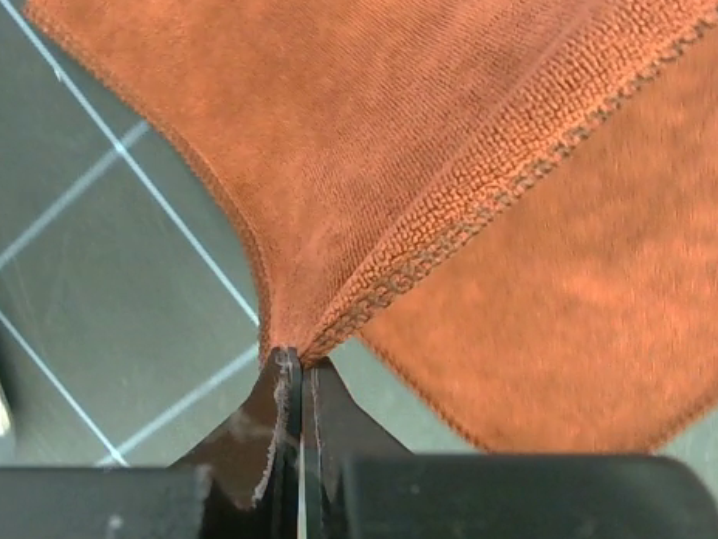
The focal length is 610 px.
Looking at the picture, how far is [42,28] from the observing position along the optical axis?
0.251 metres

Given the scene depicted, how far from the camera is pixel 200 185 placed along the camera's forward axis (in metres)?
0.263

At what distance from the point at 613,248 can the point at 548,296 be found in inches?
1.23

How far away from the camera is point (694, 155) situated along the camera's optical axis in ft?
0.796

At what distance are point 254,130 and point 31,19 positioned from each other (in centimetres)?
11.5

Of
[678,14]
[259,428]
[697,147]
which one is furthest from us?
[697,147]

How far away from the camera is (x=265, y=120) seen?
0.228 metres

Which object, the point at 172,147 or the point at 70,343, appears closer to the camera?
the point at 172,147

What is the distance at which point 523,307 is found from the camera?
0.260m

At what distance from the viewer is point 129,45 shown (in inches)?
9.13

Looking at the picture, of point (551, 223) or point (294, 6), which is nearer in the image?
point (294, 6)

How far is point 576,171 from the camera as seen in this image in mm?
246

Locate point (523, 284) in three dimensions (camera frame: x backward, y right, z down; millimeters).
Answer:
(-258, 68, 6)

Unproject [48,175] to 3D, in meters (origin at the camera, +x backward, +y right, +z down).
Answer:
(-0.268, -0.142, -0.043)

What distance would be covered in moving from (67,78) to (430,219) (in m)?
0.203

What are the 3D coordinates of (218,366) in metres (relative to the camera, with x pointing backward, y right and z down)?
(-0.279, -0.066, 0.045)

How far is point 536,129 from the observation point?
0.133 m

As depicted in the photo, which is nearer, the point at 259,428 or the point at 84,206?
the point at 259,428

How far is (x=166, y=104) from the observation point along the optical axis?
0.784ft

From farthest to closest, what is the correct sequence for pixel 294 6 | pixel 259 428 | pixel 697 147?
pixel 697 147
pixel 294 6
pixel 259 428

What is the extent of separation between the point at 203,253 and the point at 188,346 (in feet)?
0.149

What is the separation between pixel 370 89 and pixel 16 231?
18.5 cm

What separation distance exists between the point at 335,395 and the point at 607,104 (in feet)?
0.270
